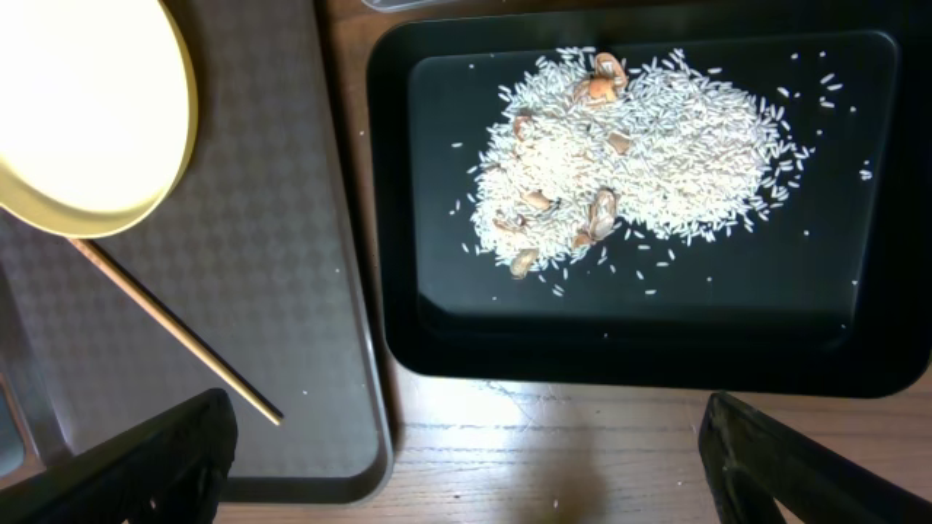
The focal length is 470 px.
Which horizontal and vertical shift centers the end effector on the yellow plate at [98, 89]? The move is 234mm left and 46mm up.
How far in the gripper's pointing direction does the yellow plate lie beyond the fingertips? Approx. 244mm.
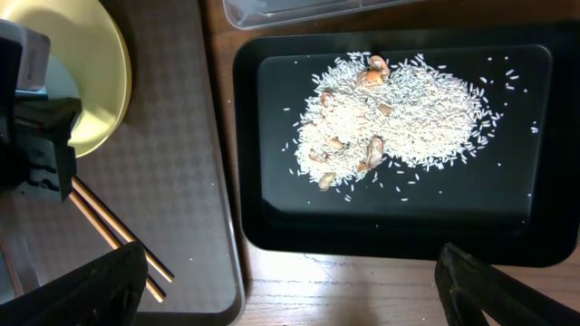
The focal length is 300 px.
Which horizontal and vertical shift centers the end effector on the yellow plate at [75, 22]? The move is 217mm left and 78mm up.
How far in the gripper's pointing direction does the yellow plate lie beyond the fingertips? Approx. 254mm.
